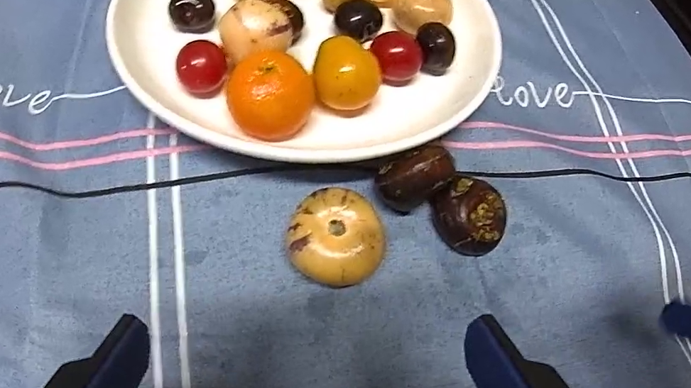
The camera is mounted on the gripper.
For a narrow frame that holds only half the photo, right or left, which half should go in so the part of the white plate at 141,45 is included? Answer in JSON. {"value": "left"}
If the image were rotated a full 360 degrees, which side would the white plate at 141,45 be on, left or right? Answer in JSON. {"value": "left"}
